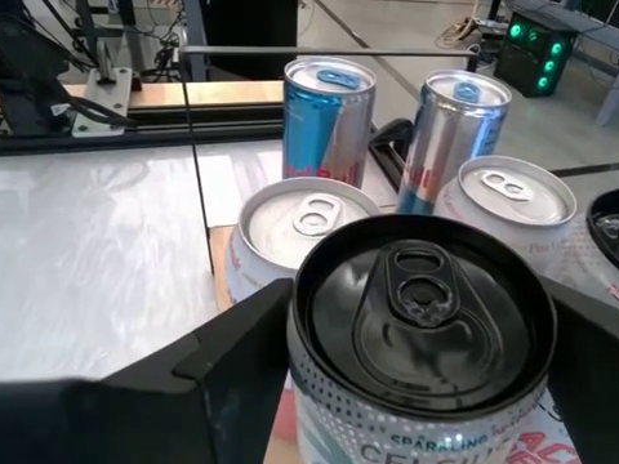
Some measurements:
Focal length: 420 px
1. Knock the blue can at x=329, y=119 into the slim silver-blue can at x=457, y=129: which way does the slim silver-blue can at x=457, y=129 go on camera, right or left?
right
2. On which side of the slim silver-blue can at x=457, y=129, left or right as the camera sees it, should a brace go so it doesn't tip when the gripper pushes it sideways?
right
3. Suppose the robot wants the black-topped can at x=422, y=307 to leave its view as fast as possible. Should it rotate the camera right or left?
left
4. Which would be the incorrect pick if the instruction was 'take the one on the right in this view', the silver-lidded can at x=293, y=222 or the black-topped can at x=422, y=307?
the silver-lidded can
